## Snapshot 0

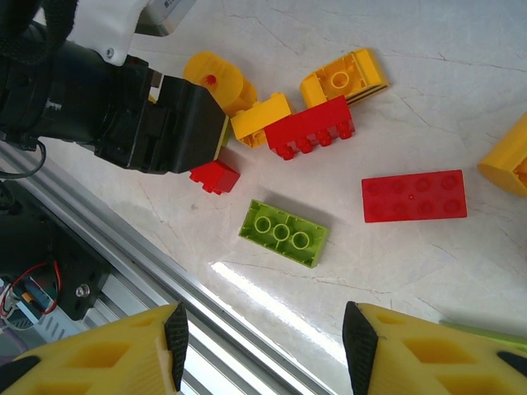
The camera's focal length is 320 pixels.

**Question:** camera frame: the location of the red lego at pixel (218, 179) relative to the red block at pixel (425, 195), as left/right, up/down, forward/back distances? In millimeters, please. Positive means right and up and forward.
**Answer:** (-144, +14, +46)

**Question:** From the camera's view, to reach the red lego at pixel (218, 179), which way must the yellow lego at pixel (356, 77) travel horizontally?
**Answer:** left

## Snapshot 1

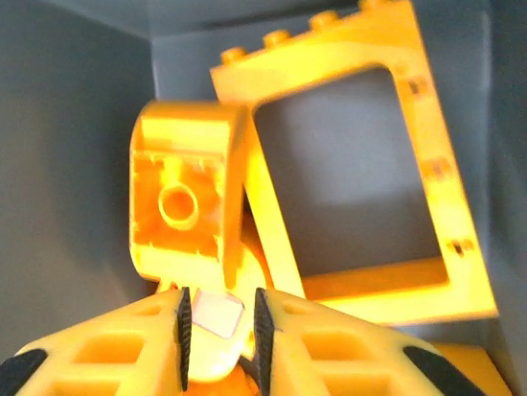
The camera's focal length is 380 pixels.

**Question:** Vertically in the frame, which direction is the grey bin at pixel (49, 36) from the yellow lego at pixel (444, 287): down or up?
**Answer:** up

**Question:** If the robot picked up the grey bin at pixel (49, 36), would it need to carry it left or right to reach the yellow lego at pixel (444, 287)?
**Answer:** right

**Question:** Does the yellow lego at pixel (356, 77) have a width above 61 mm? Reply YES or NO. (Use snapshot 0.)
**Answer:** NO

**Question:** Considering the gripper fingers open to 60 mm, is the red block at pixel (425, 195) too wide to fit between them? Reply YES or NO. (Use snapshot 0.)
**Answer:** NO

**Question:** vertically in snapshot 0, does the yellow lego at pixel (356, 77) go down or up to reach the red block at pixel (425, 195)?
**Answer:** down

